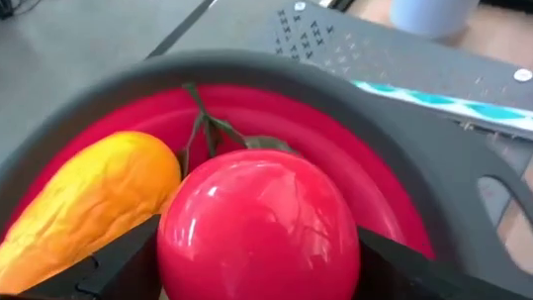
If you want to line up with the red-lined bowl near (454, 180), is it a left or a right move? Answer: Right.
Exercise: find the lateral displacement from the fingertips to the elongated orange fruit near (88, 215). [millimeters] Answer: Left: 64 millimeters.
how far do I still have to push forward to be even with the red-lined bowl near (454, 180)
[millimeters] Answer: 6 millimeters.
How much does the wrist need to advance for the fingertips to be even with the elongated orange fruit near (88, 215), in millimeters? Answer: 20 millimeters.
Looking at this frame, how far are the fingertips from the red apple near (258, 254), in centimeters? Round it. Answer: 4 centimeters.
